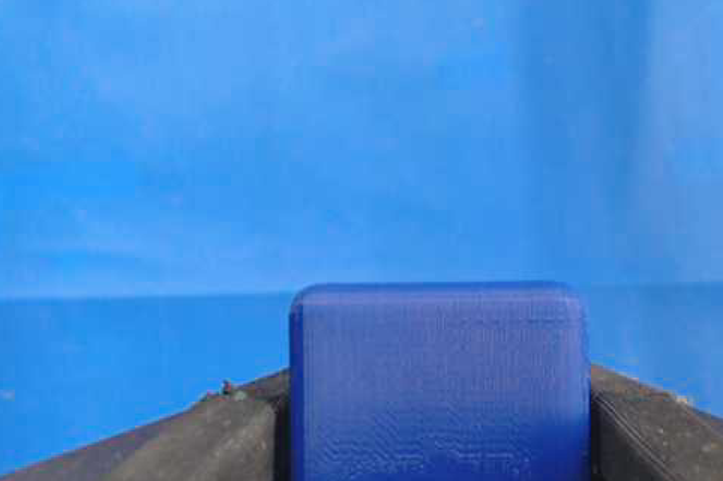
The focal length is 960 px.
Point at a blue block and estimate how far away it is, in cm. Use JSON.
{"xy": [441, 406], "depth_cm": 13.5}
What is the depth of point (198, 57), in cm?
39.8
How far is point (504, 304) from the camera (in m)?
0.136
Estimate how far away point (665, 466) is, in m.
0.110
